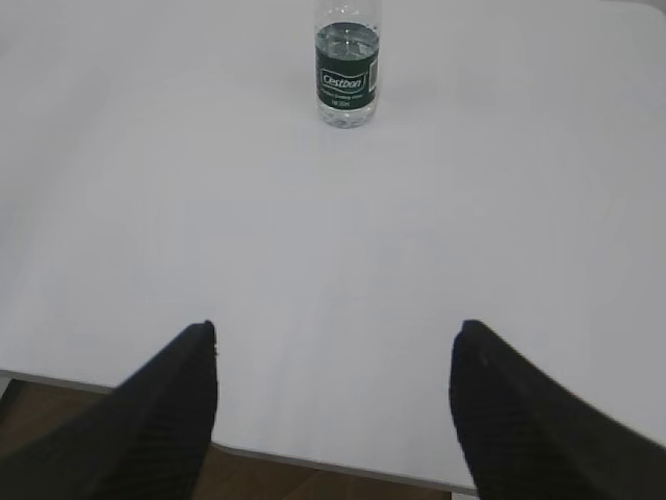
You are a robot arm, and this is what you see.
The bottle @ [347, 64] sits eighteen inches from the camera.
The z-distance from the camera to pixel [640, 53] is twenty-three inches.
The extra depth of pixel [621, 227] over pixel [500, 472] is thirteen inches.
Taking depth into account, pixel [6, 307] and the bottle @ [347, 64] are thirteen inches apart.
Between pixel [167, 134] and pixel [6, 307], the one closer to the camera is pixel [6, 307].
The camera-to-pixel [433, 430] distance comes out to thirteen inches.
